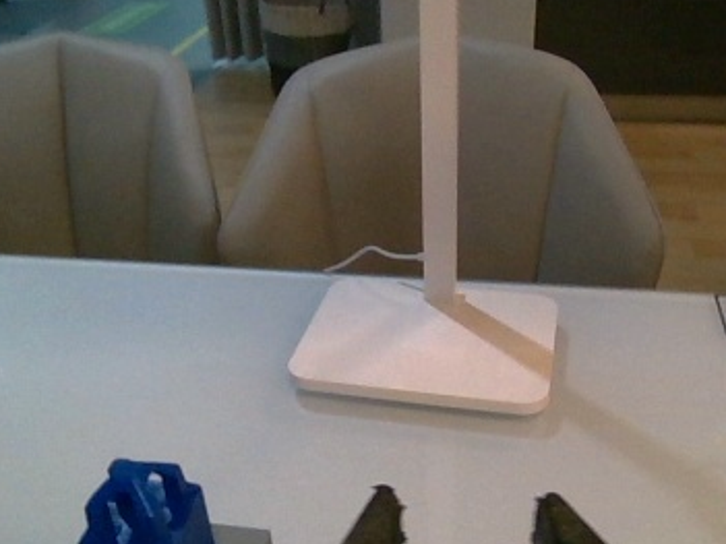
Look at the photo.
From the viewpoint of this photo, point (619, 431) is 24.7 in away.
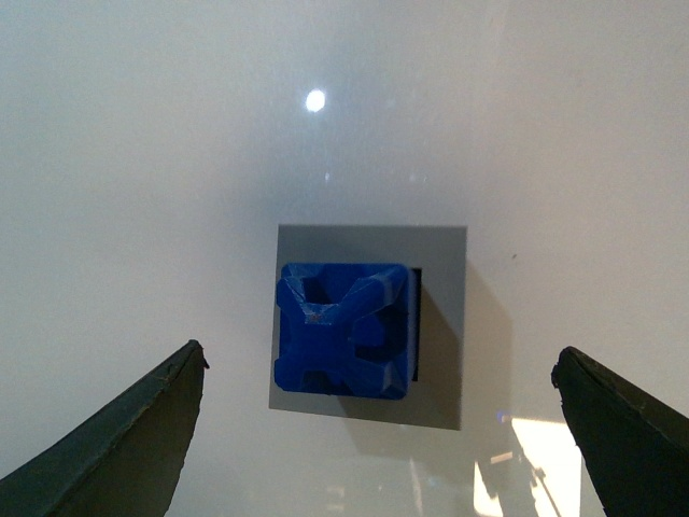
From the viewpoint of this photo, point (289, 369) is 5.0 in away.
